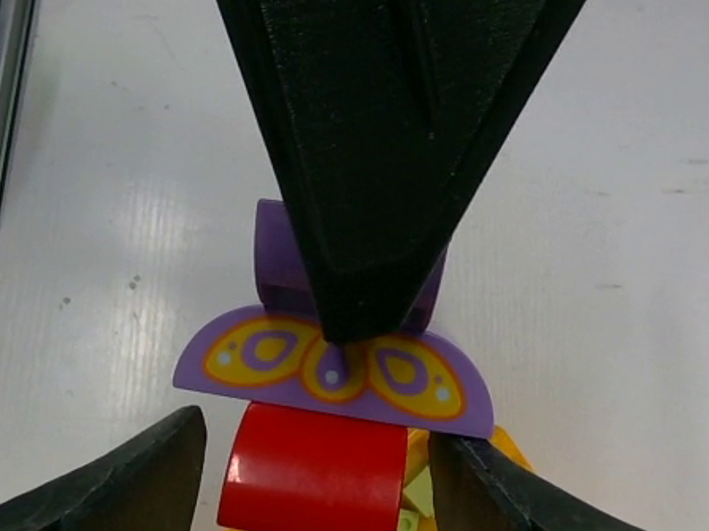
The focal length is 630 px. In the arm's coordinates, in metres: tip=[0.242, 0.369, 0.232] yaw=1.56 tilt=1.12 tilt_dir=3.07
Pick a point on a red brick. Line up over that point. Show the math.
Red brick: at (308, 479)
Where the gripper would land: (313, 422)
Error right in the picture ≈ -0.003 m
Error up in the picture ≈ -0.015 m
Picture right, in the arm's axes = (cos(yaw), sin(yaw)) = (cos(1.56), sin(1.56)) = (0.011, 1.000)
Picture up, in the arm's axes = (-sin(yaw), cos(yaw)) = (-1.000, 0.011)
Move = error right * picture right + error up * picture up = -0.003 * (0.011, 1.000) + (-0.015) * (-1.000, 0.011) = (0.015, -0.003) m
New position = tip + move = (0.242, 0.369) + (0.015, -0.003) = (0.257, 0.366) m
Distance to move = sqrt(0.015^2 + (-0.003)^2) = 0.015 m
Lined up to begin with (within 0.02 m)? 0.015 < 0.02, so yes
